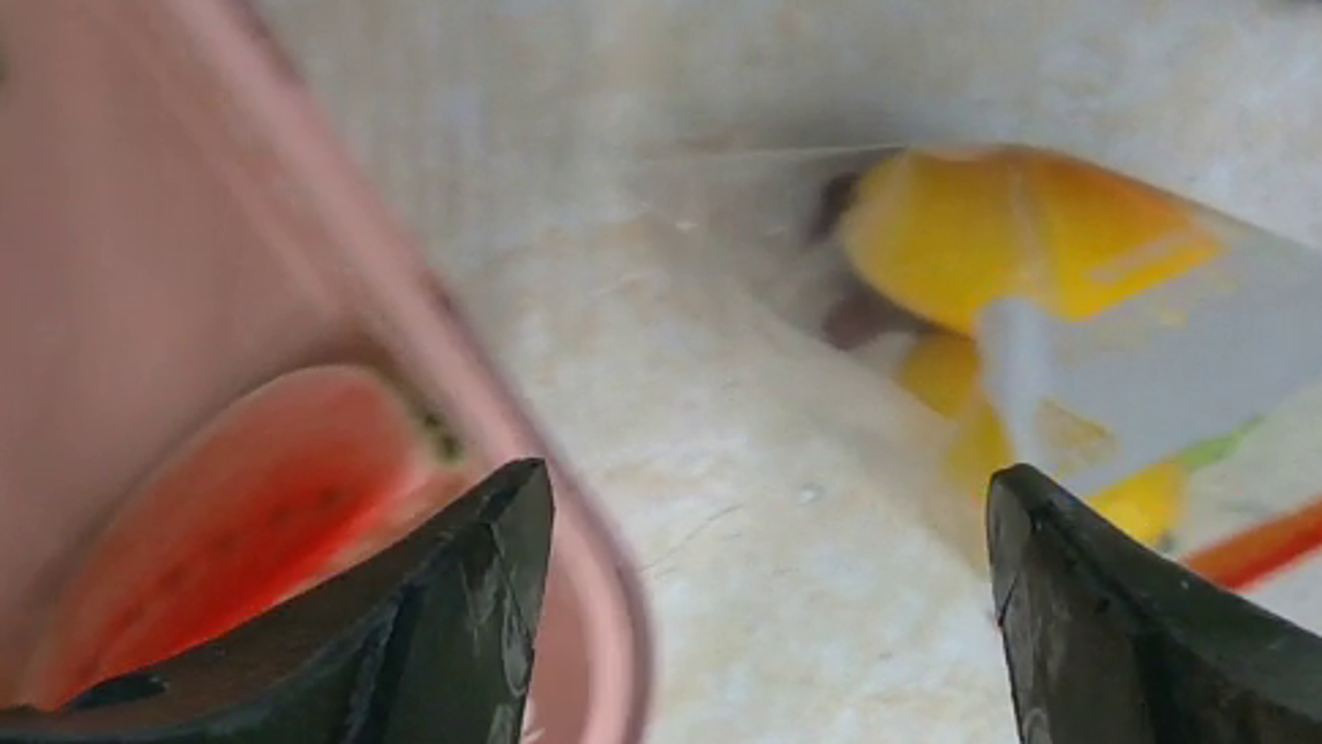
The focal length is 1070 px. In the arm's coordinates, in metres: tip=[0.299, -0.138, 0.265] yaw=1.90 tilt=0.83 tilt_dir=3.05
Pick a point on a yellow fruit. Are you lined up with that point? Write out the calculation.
Yellow fruit: at (949, 233)
Going straight down, the gripper lands at: (496, 327)
Error right in the picture ~ 0.120 m
Error up in the picture ~ 0.033 m
Picture right, in the arm's axes = (cos(yaw), sin(yaw)) = (cos(1.90), sin(1.90)) = (-0.323, 0.946)
Picture up, in the arm's axes = (-sin(yaw), cos(yaw)) = (-0.946, -0.323)
Move = error right * picture right + error up * picture up = 0.120 * (-0.323, 0.946) + 0.033 * (-0.946, -0.323) = (-0.070, 0.103) m
Target = tip + move = (0.299, -0.138) + (-0.070, 0.103) = (0.229, -0.035) m
Length of the move = sqrt((-0.070)**2 + 0.103**2) = 0.125 m
Lined up (within 0.02 m)? 0.125 >= 0.02, so no
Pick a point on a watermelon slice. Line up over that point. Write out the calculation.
Watermelon slice: at (325, 464)
Going straight down, the gripper lands at: (496, 327)
Error right in the picture ~ -0.059 m
Error up in the picture ~ -0.031 m
Picture right, in the arm's axes = (cos(yaw), sin(yaw)) = (cos(1.90), sin(1.90)) = (-0.323, 0.946)
Picture up, in the arm's axes = (-sin(yaw), cos(yaw)) = (-0.946, -0.323)
Move = error right * picture right + error up * picture up = -0.059 * (-0.323, 0.946) + (-0.031) * (-0.946, -0.323) = (0.048, -0.046) m
Target = tip + move = (0.299, -0.138) + (0.048, -0.046) = (0.347, -0.184) m
Length of the move = sqrt(0.048**2 + (-0.046)**2) = 0.066 m
Lined up to begin with (within 0.02 m)? 0.066 >= 0.02, so no
